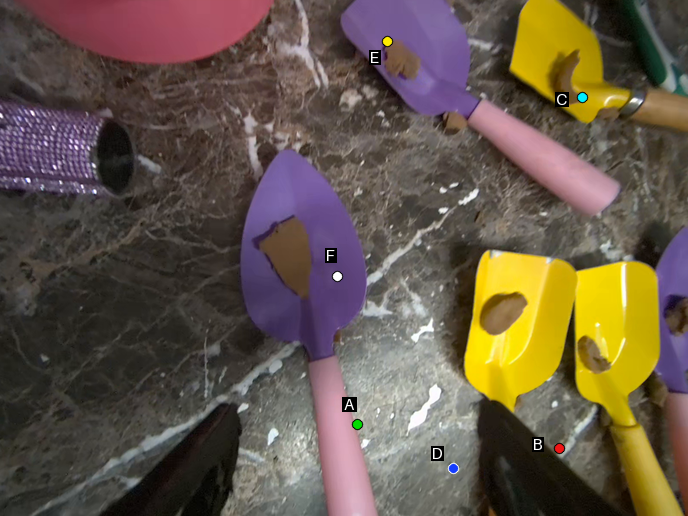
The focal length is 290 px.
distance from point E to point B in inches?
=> 11.1
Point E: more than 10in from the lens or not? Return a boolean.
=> False
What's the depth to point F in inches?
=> 7.0
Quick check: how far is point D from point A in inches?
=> 2.7
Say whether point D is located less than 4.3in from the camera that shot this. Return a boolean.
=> False
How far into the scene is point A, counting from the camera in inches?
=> 7.0
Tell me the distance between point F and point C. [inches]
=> 8.5
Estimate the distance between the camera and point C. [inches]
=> 7.9
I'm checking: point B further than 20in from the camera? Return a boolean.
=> False
